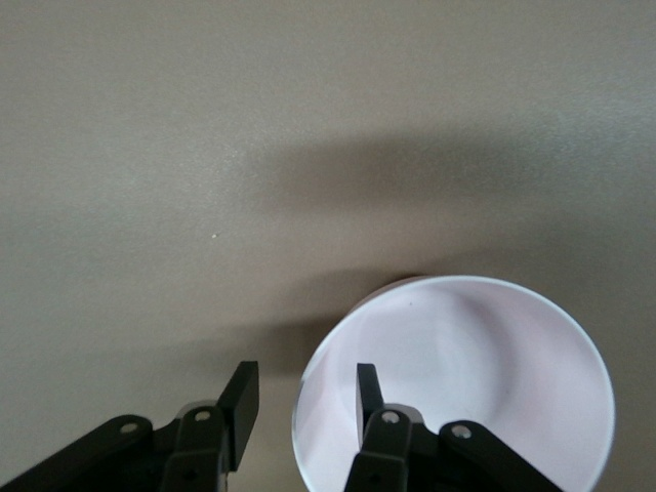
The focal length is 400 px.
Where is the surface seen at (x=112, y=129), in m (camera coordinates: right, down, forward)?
(-0.093, -0.052, 0.168)

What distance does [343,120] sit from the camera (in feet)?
0.54

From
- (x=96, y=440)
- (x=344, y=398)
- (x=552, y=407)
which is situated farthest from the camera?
(x=344, y=398)

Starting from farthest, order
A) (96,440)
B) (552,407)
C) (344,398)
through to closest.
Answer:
1. (344,398)
2. (552,407)
3. (96,440)

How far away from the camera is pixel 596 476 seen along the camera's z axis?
140 mm

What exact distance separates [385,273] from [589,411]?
0.303ft

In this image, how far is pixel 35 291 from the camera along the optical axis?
180 mm

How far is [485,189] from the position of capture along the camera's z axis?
6.68 inches

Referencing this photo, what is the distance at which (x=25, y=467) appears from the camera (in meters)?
0.20

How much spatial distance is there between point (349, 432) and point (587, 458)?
0.306ft

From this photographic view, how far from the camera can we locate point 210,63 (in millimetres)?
163

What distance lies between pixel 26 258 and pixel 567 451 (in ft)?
0.79

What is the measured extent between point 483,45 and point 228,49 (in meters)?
0.10

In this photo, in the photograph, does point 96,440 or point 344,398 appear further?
point 344,398

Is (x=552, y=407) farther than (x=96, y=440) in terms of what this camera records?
Yes

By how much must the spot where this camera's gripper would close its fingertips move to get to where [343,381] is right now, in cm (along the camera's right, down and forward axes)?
(1.6, -0.2, 1.8)

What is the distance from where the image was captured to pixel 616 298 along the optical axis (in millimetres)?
176

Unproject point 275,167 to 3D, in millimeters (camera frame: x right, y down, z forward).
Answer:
(-24, -35, 170)

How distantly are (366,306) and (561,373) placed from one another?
0.272 ft

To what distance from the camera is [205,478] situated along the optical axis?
0.09m

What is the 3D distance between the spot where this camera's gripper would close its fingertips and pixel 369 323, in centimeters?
4.3

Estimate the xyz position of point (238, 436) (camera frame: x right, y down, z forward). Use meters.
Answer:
(-0.031, 0.062, 0.132)

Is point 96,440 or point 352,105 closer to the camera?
point 96,440

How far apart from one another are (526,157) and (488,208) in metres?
0.03

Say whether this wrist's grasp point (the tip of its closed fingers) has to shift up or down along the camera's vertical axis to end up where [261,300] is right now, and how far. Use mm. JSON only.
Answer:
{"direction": "up", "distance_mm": 40}

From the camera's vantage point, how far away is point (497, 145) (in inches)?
6.56

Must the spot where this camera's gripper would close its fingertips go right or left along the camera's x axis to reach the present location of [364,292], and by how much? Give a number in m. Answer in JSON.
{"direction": "right", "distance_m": 0.025}
